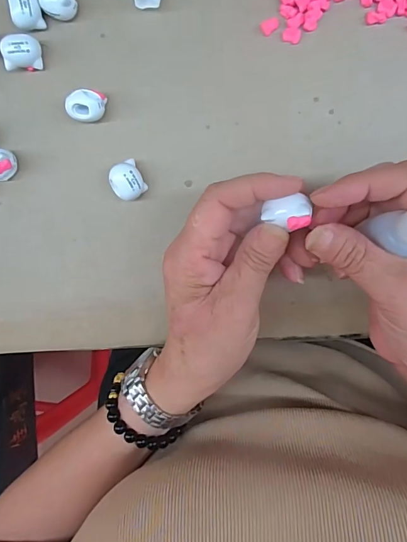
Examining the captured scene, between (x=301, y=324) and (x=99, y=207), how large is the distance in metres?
0.17

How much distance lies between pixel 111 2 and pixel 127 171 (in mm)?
125

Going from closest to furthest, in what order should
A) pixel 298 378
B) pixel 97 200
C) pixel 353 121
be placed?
1. pixel 353 121
2. pixel 97 200
3. pixel 298 378

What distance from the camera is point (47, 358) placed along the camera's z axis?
1.09 metres

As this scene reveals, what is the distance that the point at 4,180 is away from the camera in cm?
26.7

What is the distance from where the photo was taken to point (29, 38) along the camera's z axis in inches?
9.75

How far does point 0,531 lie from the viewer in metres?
0.29

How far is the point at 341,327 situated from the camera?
28.1 cm

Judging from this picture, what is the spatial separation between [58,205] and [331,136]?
0.20 m

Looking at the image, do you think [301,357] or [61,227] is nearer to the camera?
[61,227]

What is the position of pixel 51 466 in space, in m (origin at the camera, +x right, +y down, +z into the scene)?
(-0.108, 0.136, 0.286)

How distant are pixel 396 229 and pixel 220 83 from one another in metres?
0.15

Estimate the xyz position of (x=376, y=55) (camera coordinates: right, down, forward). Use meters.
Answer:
(0.114, -0.143, 0.244)

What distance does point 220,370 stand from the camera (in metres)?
0.22

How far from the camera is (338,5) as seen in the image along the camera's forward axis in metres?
0.24

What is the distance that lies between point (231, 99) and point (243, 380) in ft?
0.69

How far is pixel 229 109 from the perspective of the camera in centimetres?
25.8

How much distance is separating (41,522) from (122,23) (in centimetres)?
34.9

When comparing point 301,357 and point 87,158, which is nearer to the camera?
point 87,158

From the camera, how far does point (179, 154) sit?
266 mm

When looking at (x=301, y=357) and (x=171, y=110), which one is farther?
(x=301, y=357)

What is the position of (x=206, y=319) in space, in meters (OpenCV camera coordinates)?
(0.001, 0.023, 0.203)

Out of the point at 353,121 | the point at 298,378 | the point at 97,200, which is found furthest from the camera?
the point at 298,378
